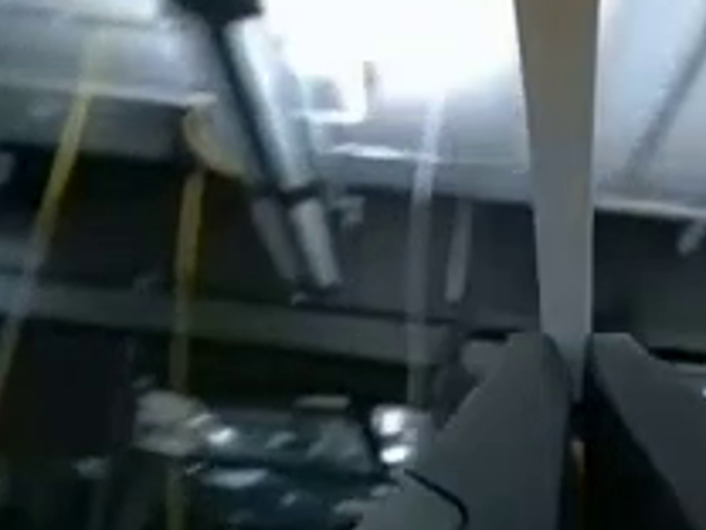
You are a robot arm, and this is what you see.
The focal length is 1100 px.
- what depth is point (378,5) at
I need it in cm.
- 342.0 cm
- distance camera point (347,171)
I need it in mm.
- 4606 mm
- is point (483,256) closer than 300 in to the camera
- yes
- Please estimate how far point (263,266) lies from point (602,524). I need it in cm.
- 470.0 cm
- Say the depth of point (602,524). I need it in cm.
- 9.1 cm
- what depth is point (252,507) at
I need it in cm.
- 446.7 cm
